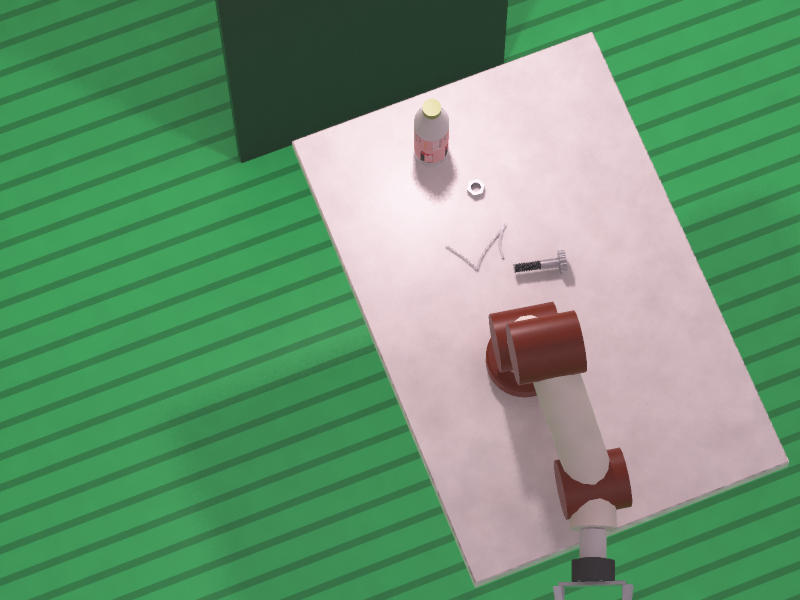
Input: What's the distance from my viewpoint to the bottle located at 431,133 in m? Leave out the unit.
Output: 4.64
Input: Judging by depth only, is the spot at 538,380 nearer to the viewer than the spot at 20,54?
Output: Yes
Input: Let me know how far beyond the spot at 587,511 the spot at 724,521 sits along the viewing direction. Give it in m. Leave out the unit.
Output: 1.05
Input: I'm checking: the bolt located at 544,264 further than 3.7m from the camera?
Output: Yes
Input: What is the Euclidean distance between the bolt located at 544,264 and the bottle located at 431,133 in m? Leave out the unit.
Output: 0.28
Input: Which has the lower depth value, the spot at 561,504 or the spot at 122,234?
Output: spot at 561,504
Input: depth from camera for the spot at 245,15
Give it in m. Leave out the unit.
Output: 5.12
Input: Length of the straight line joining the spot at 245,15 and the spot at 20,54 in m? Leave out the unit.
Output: 0.84
